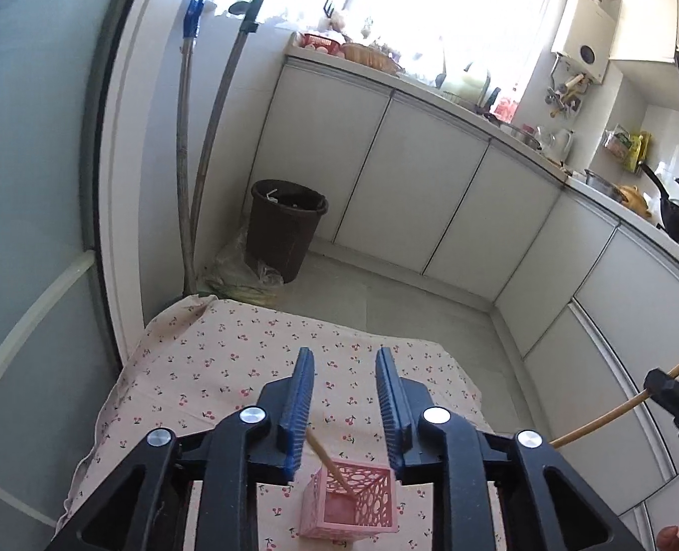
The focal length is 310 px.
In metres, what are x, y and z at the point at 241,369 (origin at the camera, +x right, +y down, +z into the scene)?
(-0.146, 0.138, 0.427)

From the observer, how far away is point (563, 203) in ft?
3.287

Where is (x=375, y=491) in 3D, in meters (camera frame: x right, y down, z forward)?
(0.037, 0.233, 0.274)

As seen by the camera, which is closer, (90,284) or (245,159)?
(90,284)

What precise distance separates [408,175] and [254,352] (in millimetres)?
877

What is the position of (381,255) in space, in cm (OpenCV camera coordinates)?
(17.4, -8.1, 127.4)

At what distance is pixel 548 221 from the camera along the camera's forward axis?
1081mm

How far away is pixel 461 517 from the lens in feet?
0.147

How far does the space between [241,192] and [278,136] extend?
0.251 meters

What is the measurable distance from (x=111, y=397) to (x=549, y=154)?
179.2 centimetres

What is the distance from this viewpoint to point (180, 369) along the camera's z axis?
0.388 metres

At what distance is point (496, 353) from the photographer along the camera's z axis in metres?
1.154

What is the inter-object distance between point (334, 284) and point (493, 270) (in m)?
0.704

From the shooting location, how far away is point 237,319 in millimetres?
513

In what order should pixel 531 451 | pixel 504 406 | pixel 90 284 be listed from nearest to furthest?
pixel 531 451 → pixel 90 284 → pixel 504 406

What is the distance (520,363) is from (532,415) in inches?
8.96

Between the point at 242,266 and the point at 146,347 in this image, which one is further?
the point at 242,266

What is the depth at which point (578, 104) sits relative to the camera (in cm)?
119.2

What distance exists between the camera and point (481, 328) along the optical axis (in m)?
1.279

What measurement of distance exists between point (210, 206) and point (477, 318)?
120.5 centimetres

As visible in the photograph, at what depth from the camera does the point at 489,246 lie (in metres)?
1.196

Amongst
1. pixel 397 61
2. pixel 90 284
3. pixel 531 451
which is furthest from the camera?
pixel 397 61

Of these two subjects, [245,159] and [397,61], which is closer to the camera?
[245,159]
